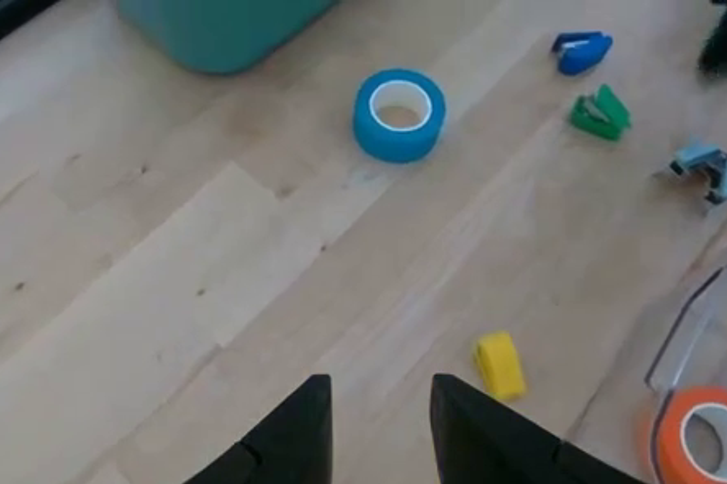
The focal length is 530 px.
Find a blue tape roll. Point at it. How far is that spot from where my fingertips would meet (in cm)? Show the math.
Where the fingertips would meet: at (379, 392), depth ≈ 11.0 cm
Blue tape roll: at (397, 87), depth ≈ 37.0 cm
Forward = object depth - fingertip depth = 37.0 - 11.0 = 26.0 cm
Right of the fingertips ≈ 3.7 cm
Down from the fingertips ≈ -16.8 cm
Straight-line distance = √(forward² + right² + down²) = √(26.0² + 3.7² + (-16.8)²) = 31.2 cm
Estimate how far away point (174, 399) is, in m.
0.320
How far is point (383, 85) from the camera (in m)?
0.367
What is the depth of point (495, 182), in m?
0.371
